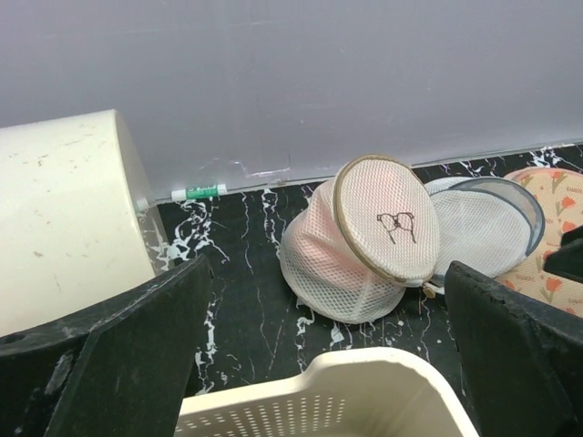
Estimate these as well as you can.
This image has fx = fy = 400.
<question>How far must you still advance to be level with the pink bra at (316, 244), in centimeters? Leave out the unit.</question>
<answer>17</answer>
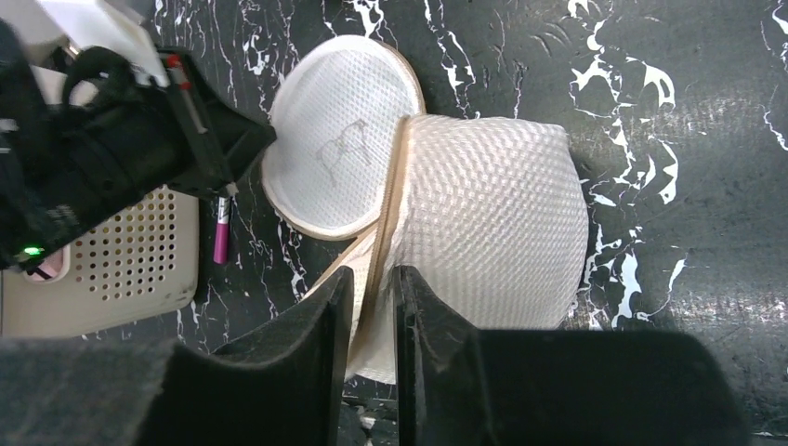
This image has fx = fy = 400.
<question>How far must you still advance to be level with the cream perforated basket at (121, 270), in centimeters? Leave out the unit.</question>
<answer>13</answer>
